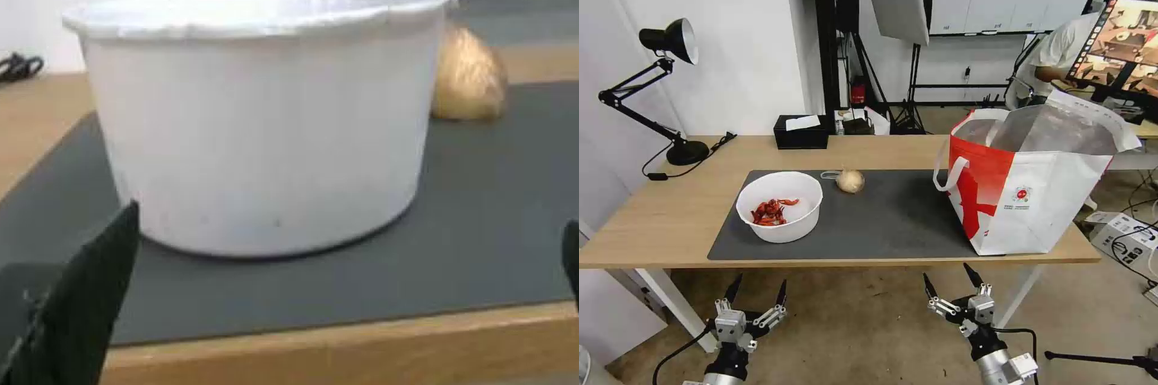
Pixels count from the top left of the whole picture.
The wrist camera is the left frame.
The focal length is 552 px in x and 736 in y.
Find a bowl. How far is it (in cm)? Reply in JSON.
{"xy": [261, 117], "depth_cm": 25.5}
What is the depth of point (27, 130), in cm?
55.0
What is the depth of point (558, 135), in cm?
46.2
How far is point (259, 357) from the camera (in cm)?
24.1
